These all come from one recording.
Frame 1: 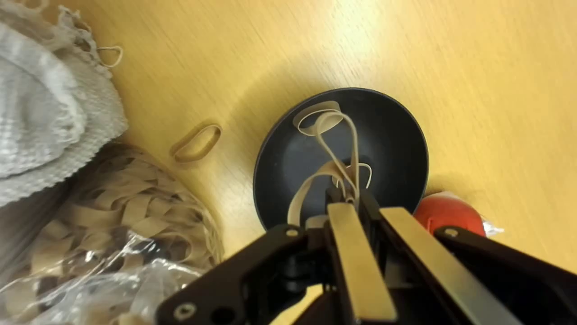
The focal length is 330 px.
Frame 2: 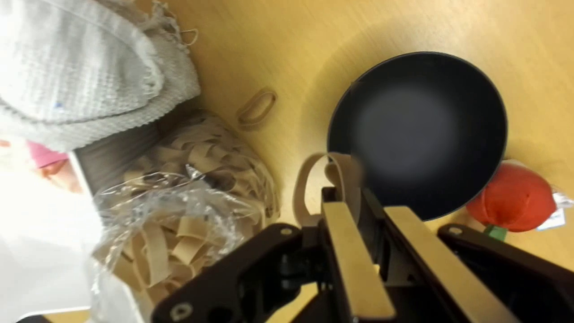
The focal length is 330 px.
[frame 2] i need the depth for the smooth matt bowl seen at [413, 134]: 38.0 centimetres
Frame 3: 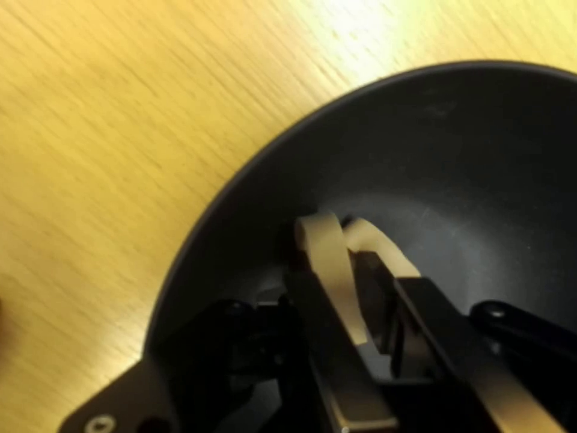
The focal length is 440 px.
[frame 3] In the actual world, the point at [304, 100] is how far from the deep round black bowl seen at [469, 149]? 6.0 centimetres
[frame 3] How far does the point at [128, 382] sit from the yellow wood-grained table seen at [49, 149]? 10.0 centimetres
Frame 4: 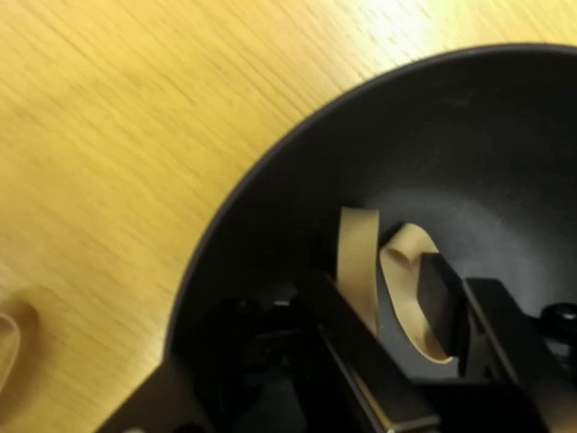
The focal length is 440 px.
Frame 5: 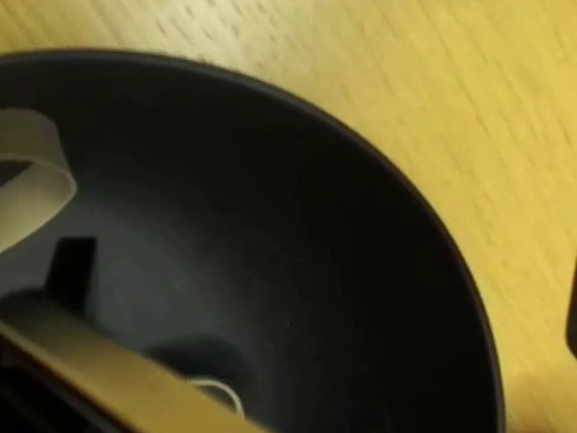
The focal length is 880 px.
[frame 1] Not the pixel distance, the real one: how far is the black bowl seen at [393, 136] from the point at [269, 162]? 13.4 centimetres
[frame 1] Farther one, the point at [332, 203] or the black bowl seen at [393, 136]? The black bowl seen at [393, 136]
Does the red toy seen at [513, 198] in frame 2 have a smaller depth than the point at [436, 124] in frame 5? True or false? False
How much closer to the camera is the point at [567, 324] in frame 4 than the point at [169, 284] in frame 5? 9.8 centimetres
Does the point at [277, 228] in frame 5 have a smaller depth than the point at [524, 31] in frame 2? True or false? True
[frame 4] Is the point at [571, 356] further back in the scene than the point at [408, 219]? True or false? False
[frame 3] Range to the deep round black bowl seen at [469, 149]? 15.3 centimetres
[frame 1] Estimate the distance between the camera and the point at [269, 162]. 33.4 centimetres
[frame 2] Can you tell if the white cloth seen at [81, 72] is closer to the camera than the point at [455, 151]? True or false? True
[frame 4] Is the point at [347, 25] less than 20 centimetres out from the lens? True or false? True
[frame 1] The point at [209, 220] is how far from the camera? 32.2 centimetres
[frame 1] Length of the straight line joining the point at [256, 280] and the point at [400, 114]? 26.6 centimetres
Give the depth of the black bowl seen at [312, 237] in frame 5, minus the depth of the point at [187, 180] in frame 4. 4.9 centimetres
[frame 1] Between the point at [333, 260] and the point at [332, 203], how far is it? 5.3 centimetres
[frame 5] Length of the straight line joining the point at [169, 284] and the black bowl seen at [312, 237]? 3.6 centimetres
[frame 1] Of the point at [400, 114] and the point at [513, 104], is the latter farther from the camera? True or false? True
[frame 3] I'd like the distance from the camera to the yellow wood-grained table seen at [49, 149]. 15.1 centimetres
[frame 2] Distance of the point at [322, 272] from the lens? 12.1 centimetres
